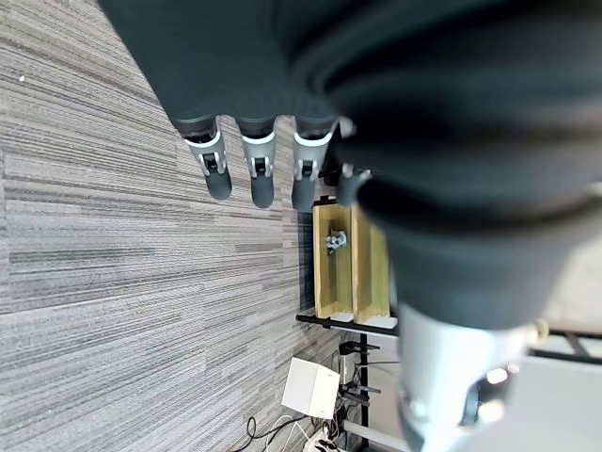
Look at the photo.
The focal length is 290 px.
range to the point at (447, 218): 62 millimeters
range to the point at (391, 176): 63 millimeters
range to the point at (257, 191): 183 millimeters
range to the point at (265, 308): 1178 millimeters
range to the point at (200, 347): 901 millimeters
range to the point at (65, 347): 600 millimeters
